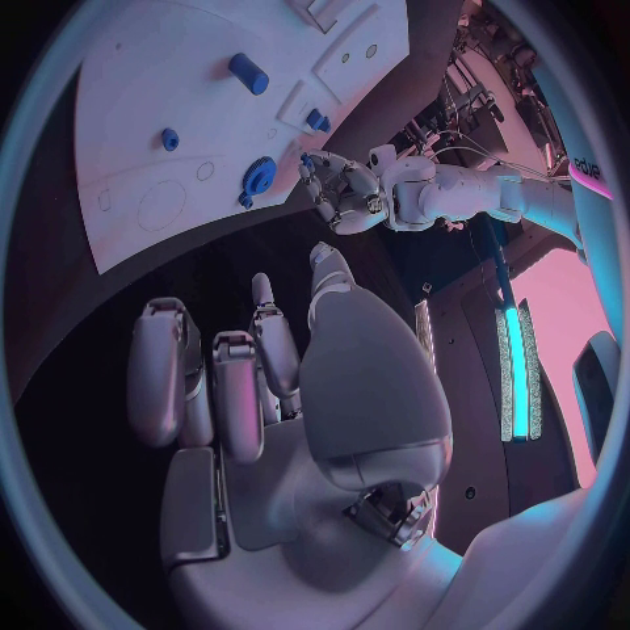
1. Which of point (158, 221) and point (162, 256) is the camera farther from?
Point (162, 256).
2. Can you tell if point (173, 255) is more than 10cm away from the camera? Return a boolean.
True
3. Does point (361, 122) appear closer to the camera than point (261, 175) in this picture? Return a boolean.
False
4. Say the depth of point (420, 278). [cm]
Approximately 279.6cm.
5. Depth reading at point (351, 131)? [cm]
Approximately 33.2cm.
